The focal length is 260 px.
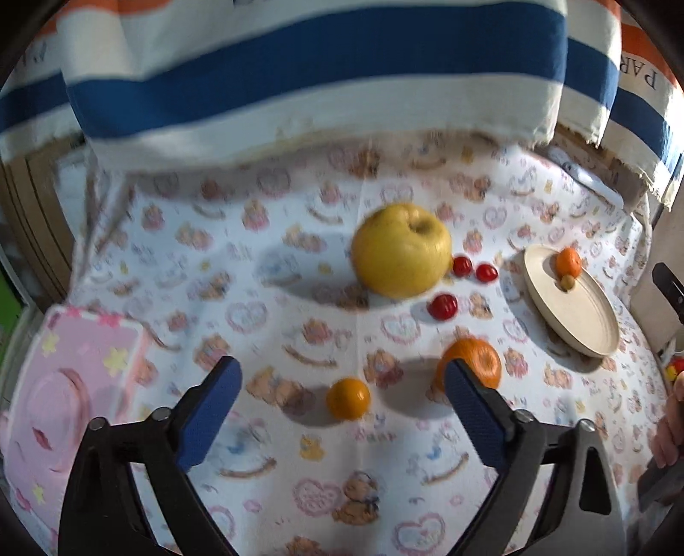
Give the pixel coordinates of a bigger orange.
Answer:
(474,361)

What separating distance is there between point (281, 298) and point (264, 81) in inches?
7.14

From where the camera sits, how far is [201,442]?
66mm

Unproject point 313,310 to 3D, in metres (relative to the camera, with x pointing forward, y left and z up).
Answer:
(0.223, 0.023, -0.021)

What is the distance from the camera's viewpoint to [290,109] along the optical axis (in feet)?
0.508

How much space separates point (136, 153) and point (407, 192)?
26.1cm

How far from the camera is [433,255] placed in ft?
0.643

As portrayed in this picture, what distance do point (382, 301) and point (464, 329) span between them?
0.082m

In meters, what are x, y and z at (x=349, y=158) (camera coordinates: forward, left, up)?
(0.238, -0.008, 0.126)

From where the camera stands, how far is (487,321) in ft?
0.760

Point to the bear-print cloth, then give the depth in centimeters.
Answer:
(264, 239), 27.9 centimeters

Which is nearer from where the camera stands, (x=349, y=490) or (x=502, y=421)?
(x=502, y=421)

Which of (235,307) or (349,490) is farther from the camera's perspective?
(235,307)

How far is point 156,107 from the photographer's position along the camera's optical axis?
12.7cm

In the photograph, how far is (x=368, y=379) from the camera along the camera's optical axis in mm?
183

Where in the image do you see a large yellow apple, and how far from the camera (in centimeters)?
[402,250], 19.4 centimeters

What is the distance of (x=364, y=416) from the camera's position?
0.535 feet

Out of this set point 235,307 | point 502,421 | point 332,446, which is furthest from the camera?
point 235,307

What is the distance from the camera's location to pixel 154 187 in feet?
0.767

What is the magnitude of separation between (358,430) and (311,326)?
91 millimetres
